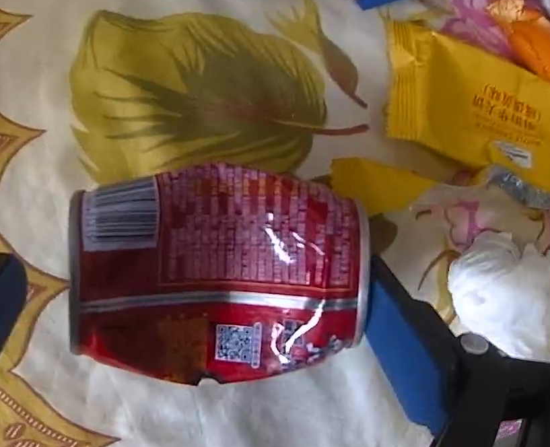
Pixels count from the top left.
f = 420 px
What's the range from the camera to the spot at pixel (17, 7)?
Close to 14.2 cm.

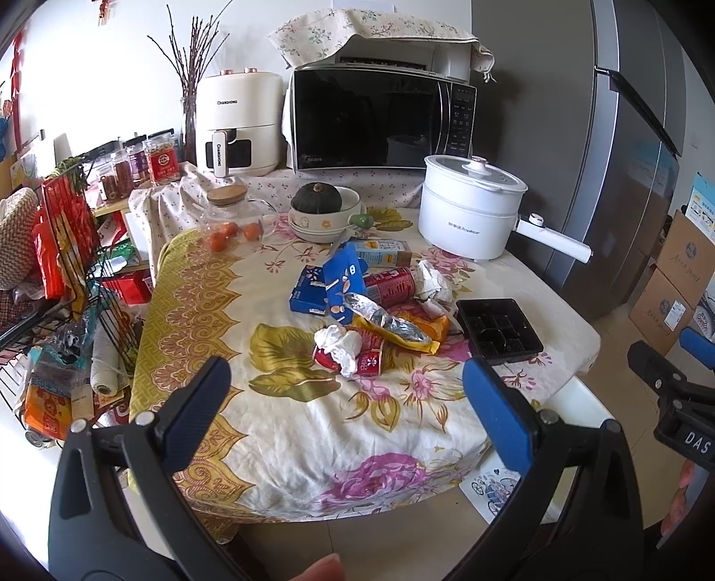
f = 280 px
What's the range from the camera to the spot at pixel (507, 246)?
Close to 73.2 cm.

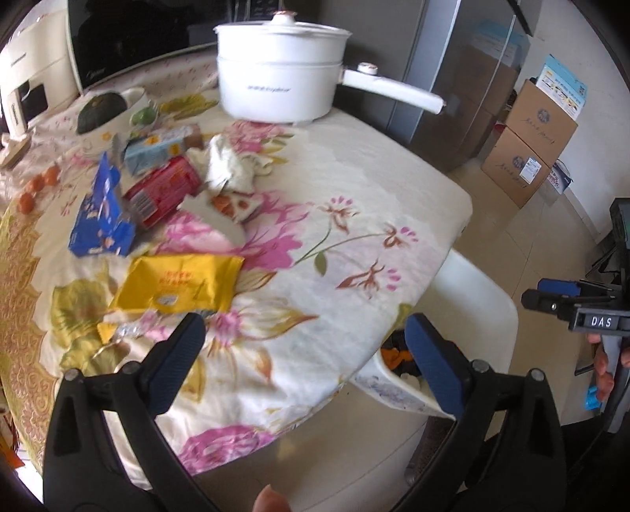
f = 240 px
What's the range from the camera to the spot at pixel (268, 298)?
Close to 20.7 cm.

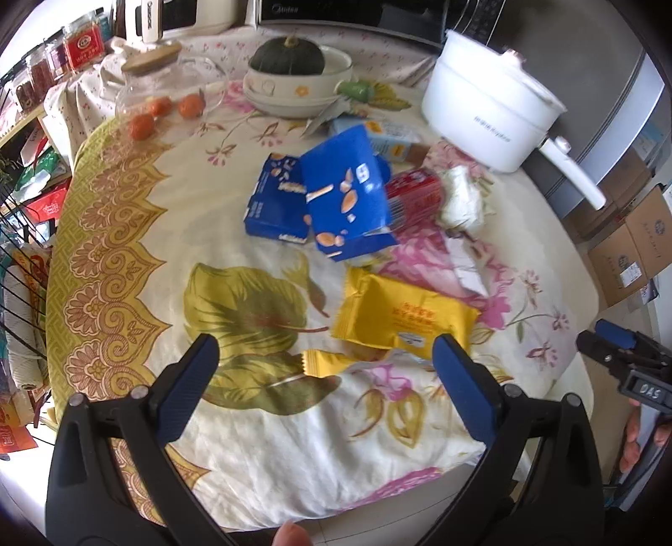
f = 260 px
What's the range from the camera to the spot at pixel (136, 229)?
Close to 21.0 cm.

